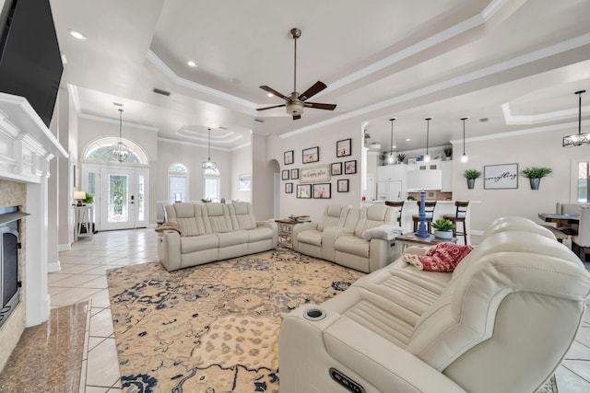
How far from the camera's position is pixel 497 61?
308cm

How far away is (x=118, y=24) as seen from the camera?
2371 mm

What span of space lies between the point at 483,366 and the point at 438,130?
6.27m

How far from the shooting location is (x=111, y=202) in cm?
686

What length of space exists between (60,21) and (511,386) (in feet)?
13.4

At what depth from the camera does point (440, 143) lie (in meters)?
7.13

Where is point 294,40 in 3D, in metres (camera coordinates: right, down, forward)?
(-0.01, -1.97, 2.92)

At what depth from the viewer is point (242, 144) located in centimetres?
905

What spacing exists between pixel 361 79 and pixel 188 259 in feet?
12.6

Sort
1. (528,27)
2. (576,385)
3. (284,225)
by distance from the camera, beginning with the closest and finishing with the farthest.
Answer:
(576,385) → (528,27) → (284,225)

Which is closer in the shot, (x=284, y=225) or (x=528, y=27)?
(x=528, y=27)

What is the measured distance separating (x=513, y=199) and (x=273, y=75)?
668 cm

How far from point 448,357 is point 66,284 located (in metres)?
3.92

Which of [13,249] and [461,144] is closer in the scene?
[13,249]

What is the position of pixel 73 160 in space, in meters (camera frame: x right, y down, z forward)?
(-4.90, -0.79, 5.13)

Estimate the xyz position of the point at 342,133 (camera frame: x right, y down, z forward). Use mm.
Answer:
(1074, -1418, 5258)

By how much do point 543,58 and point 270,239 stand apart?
4.60 meters

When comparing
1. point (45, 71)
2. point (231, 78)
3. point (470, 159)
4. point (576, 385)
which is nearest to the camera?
point (576, 385)

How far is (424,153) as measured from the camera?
798 centimetres

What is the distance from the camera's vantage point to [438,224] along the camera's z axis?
308cm

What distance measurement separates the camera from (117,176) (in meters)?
6.91

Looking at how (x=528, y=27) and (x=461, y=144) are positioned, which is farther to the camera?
(x=461, y=144)

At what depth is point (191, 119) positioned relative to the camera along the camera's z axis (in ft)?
18.9
